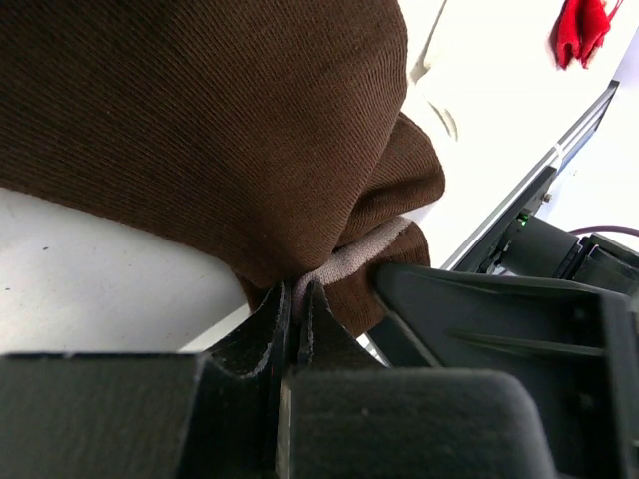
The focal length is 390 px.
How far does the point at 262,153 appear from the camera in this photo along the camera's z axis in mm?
100

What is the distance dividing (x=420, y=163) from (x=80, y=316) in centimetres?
12.2

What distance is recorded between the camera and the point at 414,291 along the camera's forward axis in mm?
146

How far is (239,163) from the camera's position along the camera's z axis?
0.317 ft

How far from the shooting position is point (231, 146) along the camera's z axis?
0.093 meters

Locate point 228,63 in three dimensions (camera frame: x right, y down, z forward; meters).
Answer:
(-0.019, -0.037, 0.081)

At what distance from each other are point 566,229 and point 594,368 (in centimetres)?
66.6

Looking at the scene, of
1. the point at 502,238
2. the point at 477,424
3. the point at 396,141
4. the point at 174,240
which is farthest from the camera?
the point at 502,238

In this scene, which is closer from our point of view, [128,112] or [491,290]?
[128,112]

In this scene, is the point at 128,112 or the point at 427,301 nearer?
the point at 128,112

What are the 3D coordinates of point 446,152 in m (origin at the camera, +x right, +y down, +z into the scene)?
(0.070, -0.049, 0.212)

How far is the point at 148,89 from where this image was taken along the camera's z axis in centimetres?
7.5

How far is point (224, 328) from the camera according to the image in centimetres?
14.4

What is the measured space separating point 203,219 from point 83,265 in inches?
1.16

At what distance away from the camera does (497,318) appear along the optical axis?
14.2cm

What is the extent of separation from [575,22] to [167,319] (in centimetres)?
28.1

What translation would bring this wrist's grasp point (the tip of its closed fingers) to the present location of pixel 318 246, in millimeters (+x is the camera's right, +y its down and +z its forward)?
(6, -16, -22)

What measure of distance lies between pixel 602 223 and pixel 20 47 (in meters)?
0.768

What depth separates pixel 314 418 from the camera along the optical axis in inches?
1.22

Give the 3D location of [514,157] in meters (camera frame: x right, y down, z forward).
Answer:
(0.163, -0.070, 0.322)

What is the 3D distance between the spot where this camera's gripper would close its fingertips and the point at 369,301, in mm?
28

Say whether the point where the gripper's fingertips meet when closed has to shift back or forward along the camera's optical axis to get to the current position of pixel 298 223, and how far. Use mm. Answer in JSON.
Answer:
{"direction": "back", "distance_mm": 31}

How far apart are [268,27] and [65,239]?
0.063 meters

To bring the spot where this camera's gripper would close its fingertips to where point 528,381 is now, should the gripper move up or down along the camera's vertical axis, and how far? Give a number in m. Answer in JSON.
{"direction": "down", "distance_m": 0.030}

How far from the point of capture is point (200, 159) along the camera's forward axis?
0.091 m

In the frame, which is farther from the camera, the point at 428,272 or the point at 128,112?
the point at 428,272

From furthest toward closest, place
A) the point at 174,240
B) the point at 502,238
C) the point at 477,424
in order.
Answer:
the point at 502,238 → the point at 174,240 → the point at 477,424
